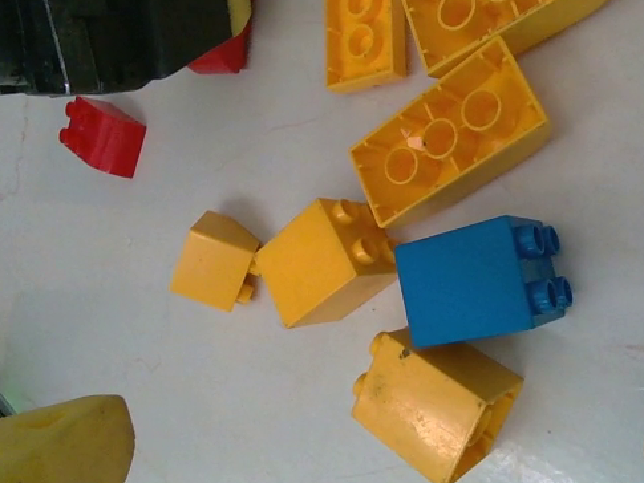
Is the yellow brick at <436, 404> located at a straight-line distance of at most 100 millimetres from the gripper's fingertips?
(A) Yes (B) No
A
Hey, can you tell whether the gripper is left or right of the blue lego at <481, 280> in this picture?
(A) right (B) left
B
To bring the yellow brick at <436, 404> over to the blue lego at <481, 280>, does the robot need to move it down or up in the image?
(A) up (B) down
A
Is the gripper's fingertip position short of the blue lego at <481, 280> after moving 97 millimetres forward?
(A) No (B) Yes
A
